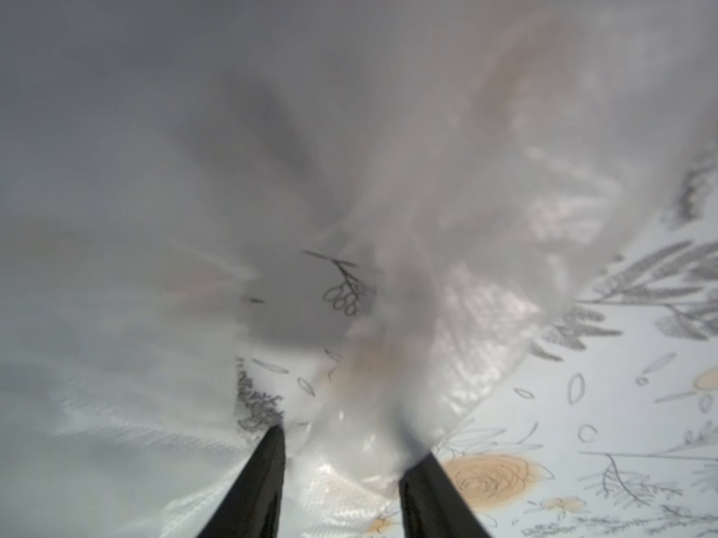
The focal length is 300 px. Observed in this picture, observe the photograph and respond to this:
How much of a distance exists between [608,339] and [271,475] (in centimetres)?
8.6

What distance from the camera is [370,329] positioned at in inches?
2.72

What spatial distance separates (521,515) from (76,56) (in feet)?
0.619

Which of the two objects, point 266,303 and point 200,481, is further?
point 200,481

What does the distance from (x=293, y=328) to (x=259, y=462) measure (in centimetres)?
3.6

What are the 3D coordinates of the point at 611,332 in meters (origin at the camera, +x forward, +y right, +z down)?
(0.074, 0.058, 0.014)

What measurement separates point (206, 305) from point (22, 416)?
7.6 cm

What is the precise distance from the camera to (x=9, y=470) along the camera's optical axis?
0.322 feet

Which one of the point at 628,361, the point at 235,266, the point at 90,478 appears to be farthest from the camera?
the point at 90,478

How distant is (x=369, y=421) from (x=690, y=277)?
0.078m

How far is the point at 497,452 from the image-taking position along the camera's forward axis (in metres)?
0.103

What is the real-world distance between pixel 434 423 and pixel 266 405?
4.9 cm

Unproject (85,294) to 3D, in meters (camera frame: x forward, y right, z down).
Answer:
(0.059, -0.058, 0.005)

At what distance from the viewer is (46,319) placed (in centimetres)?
6.2

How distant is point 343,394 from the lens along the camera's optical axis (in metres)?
0.082

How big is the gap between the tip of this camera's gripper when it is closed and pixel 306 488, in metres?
0.031

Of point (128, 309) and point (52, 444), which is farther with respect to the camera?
point (52, 444)

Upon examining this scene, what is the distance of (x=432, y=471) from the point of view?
7.5cm

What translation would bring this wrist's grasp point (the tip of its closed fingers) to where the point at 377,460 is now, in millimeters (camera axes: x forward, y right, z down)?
(2, 13, 7)

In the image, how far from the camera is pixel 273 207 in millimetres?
51

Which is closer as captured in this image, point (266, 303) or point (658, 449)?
point (266, 303)

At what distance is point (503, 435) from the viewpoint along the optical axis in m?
0.097

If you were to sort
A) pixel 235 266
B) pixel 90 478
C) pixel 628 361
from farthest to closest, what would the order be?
pixel 90 478 > pixel 628 361 > pixel 235 266

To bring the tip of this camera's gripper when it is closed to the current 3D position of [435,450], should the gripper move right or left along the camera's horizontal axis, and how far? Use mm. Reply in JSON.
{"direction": "right", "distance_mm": 32}

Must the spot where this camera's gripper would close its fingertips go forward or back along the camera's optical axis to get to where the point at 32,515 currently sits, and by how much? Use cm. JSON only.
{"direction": "forward", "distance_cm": 2.5}

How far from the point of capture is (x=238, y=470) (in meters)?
0.104

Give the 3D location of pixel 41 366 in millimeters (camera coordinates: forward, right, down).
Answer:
(70, -80, 23)
